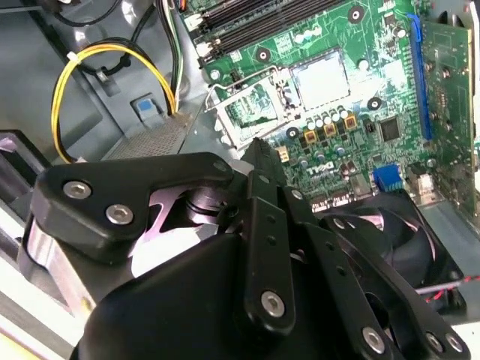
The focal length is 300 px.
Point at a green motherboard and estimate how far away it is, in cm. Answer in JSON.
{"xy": [319, 79], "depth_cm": 24.6}
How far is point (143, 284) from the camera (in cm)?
6.4
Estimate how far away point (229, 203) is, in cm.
11.6
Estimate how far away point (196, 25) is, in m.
0.218
